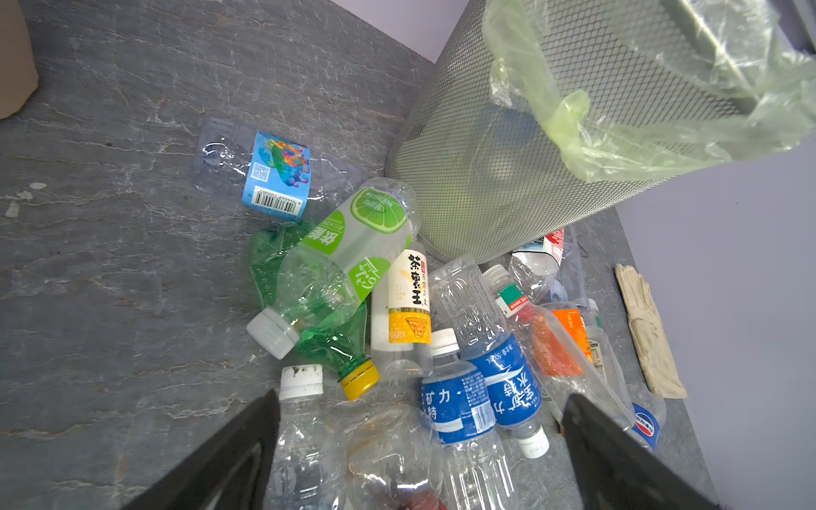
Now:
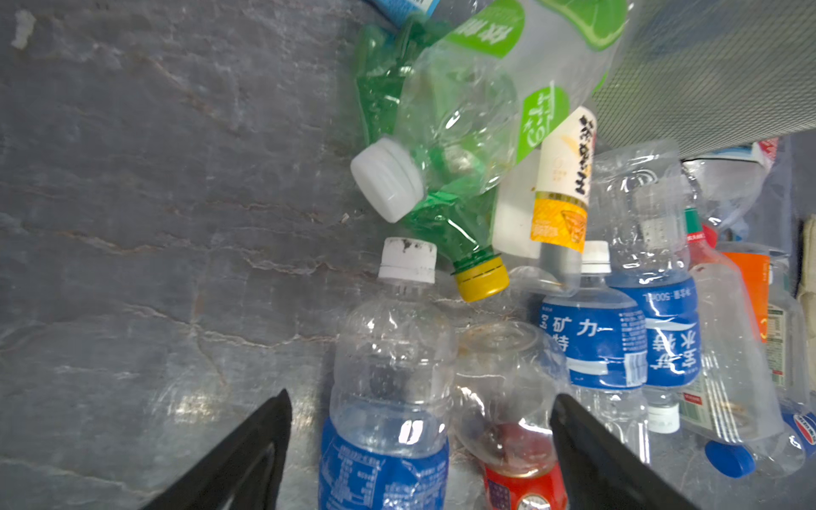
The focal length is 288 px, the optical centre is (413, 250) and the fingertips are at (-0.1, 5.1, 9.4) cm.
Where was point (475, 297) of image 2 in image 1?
[355, 395]
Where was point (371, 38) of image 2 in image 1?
[259, 237]
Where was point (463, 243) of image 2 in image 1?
[341, 357]
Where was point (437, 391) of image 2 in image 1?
[325, 476]
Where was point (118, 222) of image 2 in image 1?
[52, 411]
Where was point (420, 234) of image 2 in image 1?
[310, 358]
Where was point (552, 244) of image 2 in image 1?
[405, 342]
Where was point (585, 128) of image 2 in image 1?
[413, 262]
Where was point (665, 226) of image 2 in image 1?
[482, 310]
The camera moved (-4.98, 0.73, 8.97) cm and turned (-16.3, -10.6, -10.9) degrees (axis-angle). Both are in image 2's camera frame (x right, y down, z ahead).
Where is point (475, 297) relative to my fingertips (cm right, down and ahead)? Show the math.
Same point in image 1: (355, 395)
Lens distortion: small
Without the rotation = (355, 395) rotated by (16.3, 10.6, 10.9) degrees = (396, 294)
Disparity in x = 396 − 475 = -79 px
Pixels from centre = 396 − 413 = -17 px
Depth = (focal length × move right − pixels from centre × move ahead) / disparity = (288 × (-4.98) − (-17) × 8.97) / (-79) = (-1434.24 − (-152.49)) / (-79) = -1281.75 / (-79) = 16.2 cm
Right of the camera = (x − centre x) × depth / focal length = (475 − 413) × 16.2 / 288 = 3.5 cm
Down from the camera = (y − centre y) × depth / focal length = (297 − 250) × 16.2 / 288 = 2.6 cm
From the fingertips = (right, down, depth) − fingertips = (3.5, 2.6, 16.2) − (-0.1, 5.1, 9.4) = (3.6, -2.5, 6.8) cm
Would the fingertips close on that exact spot? no
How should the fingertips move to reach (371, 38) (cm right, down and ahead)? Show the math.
Same point in image 1: (259, 237)
Lens distortion: small, but non-square pixels can throw off triangulation
Estimated depth ≈ 15.0 cm
Right of the camera ≈ -2.2 cm
Down from the camera ≈ -10.4 cm
From the fingertips = (right, down, depth) − fingertips = (-2.2, -10.4, 15.0) − (-0.1, 5.1, 9.4) = (-2.1, -15.5, 5.6) cm
Would the fingertips close on that exact spot? no
